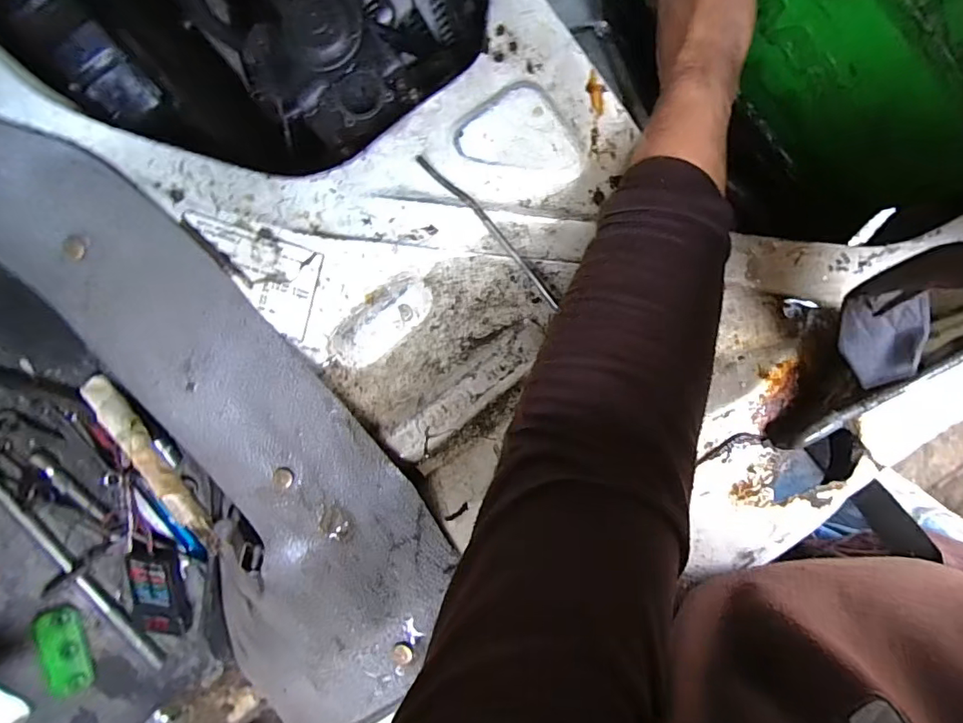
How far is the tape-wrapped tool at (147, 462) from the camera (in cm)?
52.5
